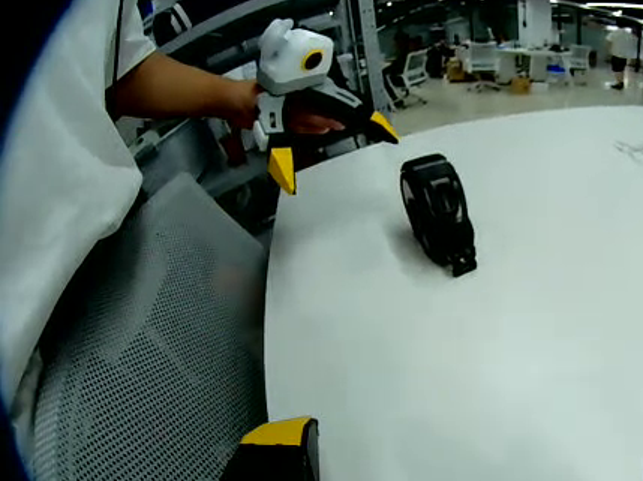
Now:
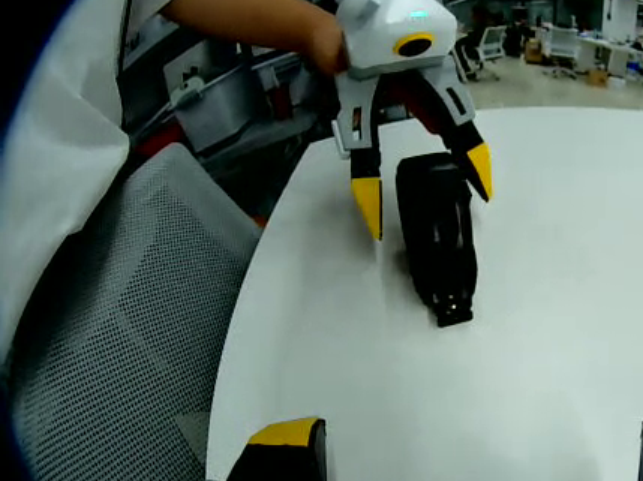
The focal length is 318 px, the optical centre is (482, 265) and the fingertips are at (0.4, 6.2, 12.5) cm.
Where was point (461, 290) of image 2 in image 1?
[465, 249]
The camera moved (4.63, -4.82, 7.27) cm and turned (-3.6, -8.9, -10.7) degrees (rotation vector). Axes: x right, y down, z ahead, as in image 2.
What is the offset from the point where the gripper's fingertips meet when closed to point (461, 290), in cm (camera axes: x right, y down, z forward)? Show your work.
Same point in image 1: (465, 249)
Lens distortion: small
With the camera's turn undone = (465, 249) rotated by (3.6, 8.9, 10.7) degrees = (519, 231)
Disparity in y = 231 - 290 = -59 px
Pixels from centre = 231 - 265 = -34 px
Depth = (focal length * move down - pixels from centre * move ahead) / disparity = (318 * (-4.82) - (-34) * 7.27) / (-59) = (-1532.76 - (-247.18)) / (-59) = -1285.58 / (-59) = 21.8 cm
Right of the camera = (x - centre x) * depth / focal length = (461 - 482) * 21.8 / 318 = -1.4 cm
Down from the camera = (y - centre y) * depth / focal length = (290 - 265) * 21.8 / 318 = 1.7 cm
From the fingertips = (right, down, depth) - fingertips = (-1.4, 1.7, 21.8) - (0.4, 6.2, 12.5) = (-1.8, -4.5, 9.3) cm
Between the fingers? no
